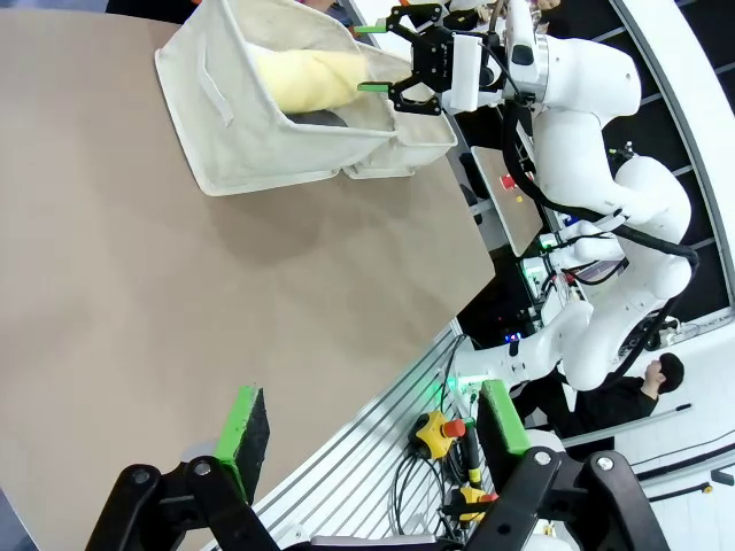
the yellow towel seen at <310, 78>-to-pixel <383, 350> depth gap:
15.9 centimeters
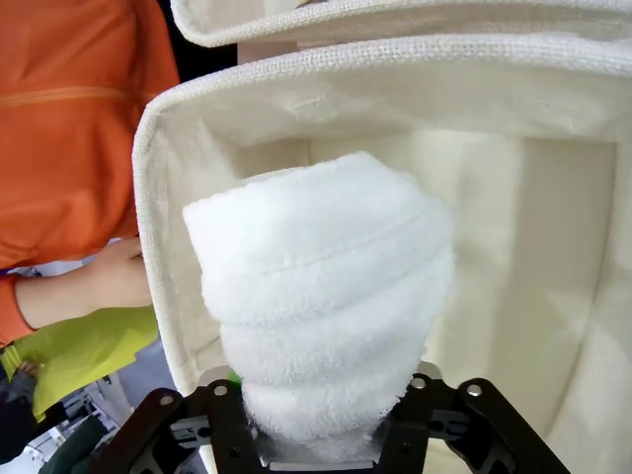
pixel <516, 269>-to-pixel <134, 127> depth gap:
14.6 centimeters
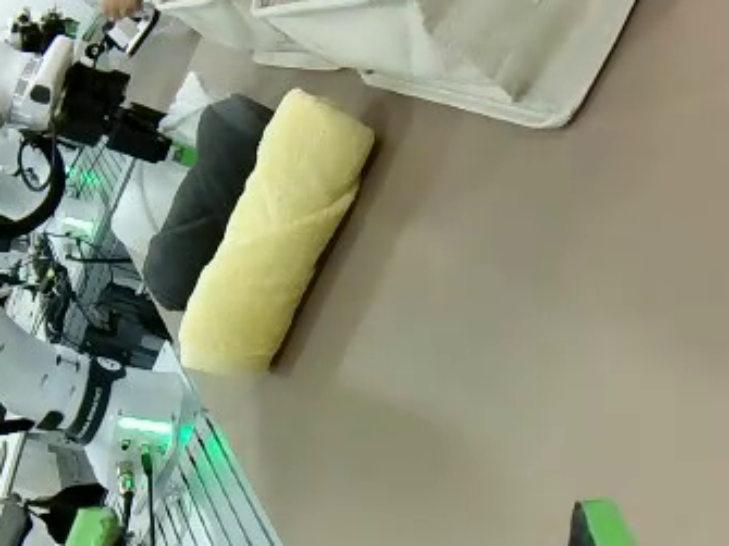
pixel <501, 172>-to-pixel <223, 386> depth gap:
22.0 centimeters
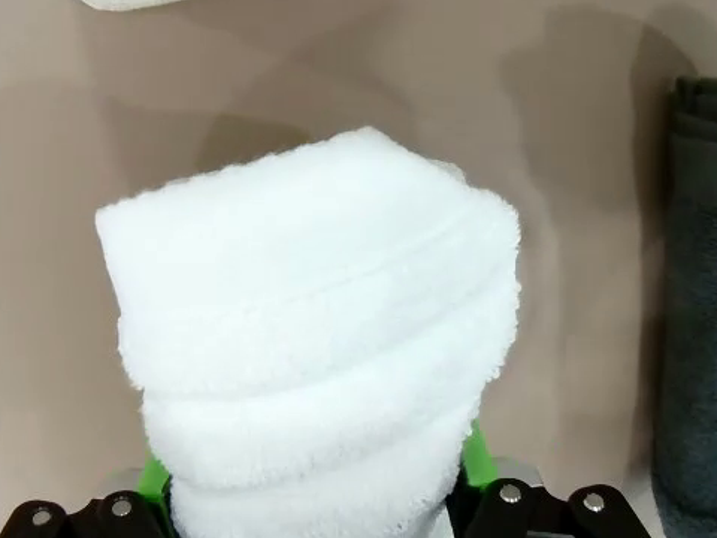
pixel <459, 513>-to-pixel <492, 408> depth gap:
8.6 centimeters
